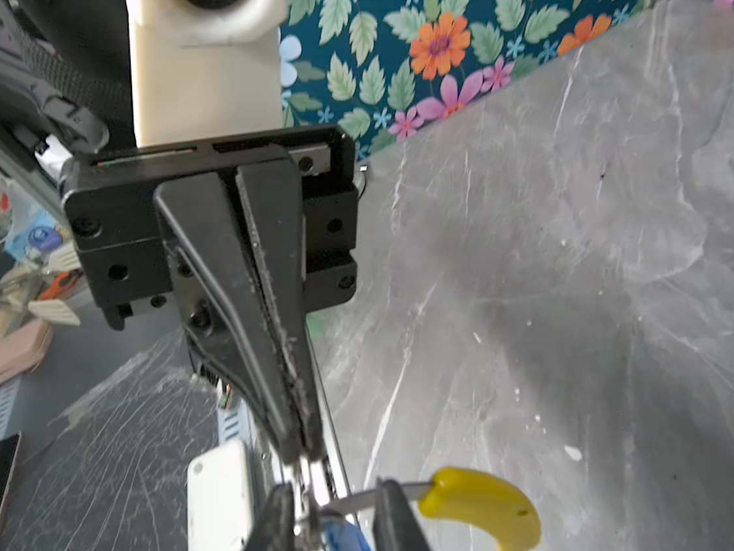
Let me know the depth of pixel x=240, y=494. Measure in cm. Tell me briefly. Measured from the camera, pixel x=240, y=494 is 41.2 centimeters away.
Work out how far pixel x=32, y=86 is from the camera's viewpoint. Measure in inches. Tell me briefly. Pixel x=32, y=86 has a depth from the camera of 10.7 inches.
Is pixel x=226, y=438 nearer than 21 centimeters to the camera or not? no
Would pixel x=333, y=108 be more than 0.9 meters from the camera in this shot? no
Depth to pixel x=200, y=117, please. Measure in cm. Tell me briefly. In camera coordinates, pixel x=200, y=117 has a depth of 13.9 centimeters.
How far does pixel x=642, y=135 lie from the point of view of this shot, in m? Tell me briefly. From where the picture was taken, pixel x=642, y=135 is about 0.561 meters away.
